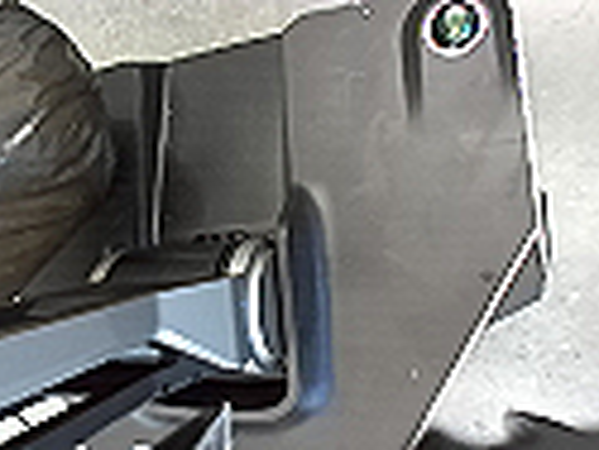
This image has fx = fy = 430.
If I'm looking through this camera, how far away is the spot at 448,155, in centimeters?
The spot at 448,155 sits about 39.0 centimeters away.
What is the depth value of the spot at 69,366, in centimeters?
It's about 21.5 centimeters away.
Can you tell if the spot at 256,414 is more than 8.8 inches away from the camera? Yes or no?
yes
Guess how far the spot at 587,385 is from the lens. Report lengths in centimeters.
Around 60.4 centimeters.
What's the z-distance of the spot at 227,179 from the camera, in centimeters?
Approximately 50.2 centimeters.
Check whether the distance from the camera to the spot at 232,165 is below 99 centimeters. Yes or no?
yes
